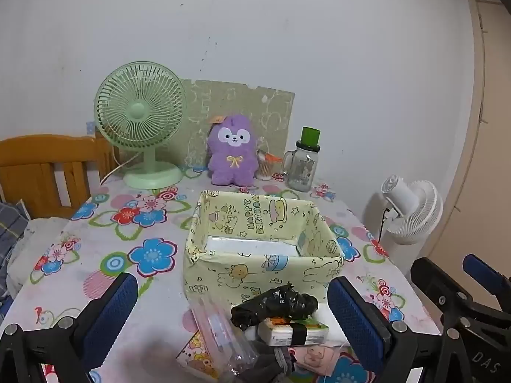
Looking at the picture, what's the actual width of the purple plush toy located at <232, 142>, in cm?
12.4 cm

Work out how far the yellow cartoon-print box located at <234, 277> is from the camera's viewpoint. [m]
0.255 m

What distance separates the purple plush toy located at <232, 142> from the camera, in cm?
60.3 cm

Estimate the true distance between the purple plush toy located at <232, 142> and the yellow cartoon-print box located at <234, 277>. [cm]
43.6 cm

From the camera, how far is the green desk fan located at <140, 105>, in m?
0.412 m

